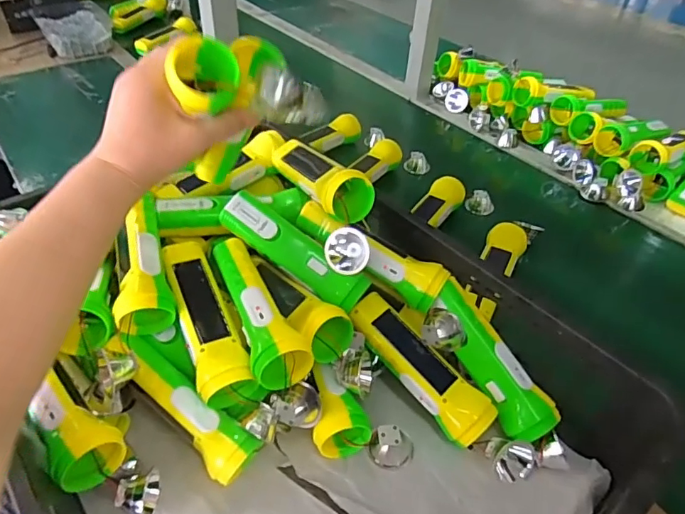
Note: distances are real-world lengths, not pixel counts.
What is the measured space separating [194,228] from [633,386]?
1.377 feet

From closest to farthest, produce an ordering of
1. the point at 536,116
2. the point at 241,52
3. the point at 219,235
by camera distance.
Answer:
1. the point at 241,52
2. the point at 219,235
3. the point at 536,116

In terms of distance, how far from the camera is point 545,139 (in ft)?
2.674

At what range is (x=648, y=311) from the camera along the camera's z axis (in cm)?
82.9

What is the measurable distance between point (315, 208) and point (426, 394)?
206 mm

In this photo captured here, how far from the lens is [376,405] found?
49.6 cm

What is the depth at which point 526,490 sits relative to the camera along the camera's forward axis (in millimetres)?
438

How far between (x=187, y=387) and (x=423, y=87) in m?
0.711

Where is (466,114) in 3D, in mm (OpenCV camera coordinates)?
(221, -254, 898)

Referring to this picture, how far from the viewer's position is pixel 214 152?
1.526 feet

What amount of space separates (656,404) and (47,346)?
0.422 meters

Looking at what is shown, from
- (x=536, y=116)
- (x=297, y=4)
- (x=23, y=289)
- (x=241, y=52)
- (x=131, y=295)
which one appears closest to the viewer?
(x=23, y=289)

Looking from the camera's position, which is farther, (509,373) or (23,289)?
(509,373)

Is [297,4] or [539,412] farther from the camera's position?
[297,4]

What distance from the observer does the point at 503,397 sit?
458mm

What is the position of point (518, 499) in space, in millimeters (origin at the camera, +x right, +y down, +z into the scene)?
(152, 209, 434)

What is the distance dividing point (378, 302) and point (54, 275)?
282mm

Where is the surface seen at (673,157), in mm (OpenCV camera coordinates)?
(464, -140, 705)

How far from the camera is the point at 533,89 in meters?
0.790

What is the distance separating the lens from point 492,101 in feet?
2.797

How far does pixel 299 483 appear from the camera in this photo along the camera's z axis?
1.448ft

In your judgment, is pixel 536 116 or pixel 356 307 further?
pixel 536 116

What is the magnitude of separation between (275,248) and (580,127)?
552 mm
